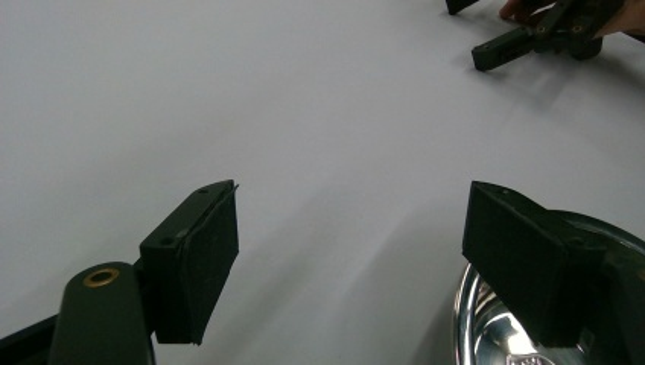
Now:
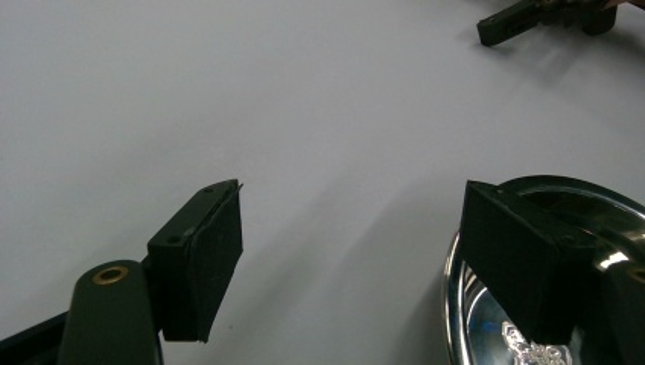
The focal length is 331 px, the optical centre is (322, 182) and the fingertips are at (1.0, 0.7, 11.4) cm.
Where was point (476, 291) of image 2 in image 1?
[485, 318]
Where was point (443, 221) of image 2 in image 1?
[447, 250]
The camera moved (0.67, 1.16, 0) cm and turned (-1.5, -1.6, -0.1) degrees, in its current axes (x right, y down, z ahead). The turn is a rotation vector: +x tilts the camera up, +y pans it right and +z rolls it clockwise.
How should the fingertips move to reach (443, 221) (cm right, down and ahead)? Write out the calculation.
In image 1: (447, 250)
Lens distortion: small
Corrected for the turn = (447, 250) rotated by (1.5, 1.6, 0.1) degrees = (457, 242)
Disparity in y = 242 - 221 = 21 px
Pixels from centre = 242 - 182 = 60 px
Depth = (focal length * move down - pixels from centre * move ahead) / disparity = (331 * 1.16 - 60 * 0) / 21 = (383.96 - 0) / 21 = 383.96 / 21 = 18.3 cm
Right of the camera = (x - centre x) * depth / focal length = (443 - 322) * 18.3 / 331 = 6.7 cm
Down from the camera = (y - centre y) * depth / focal length = (221 - 182) * 18.3 / 331 = 2.2 cm
Offset = (right, down, depth) - fingertips = (6.7, 2.2, 18.3) - (1.0, 0.7, 11.4) = (5.7, 1.5, 6.9) cm
Between the fingers? no
